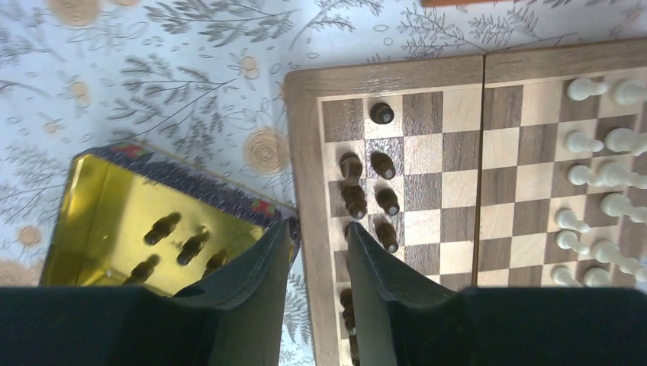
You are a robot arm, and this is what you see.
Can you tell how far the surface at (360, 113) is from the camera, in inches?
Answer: 9.5
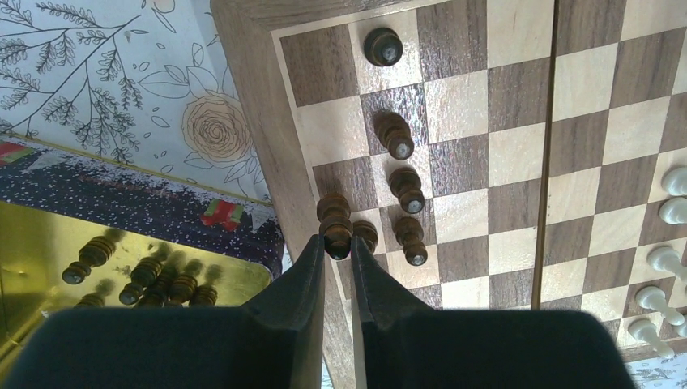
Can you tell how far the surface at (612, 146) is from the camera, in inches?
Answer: 7.0
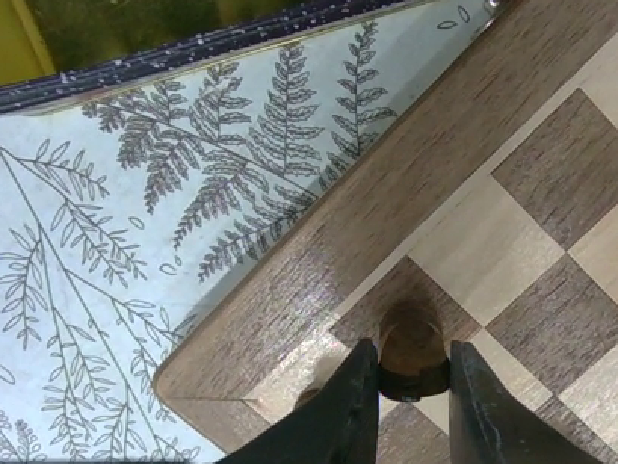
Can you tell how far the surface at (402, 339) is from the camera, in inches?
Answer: 6.1
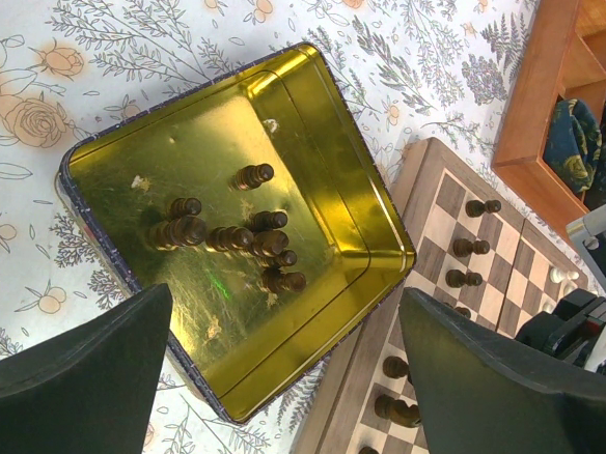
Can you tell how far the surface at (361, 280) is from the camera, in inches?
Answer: 13.0
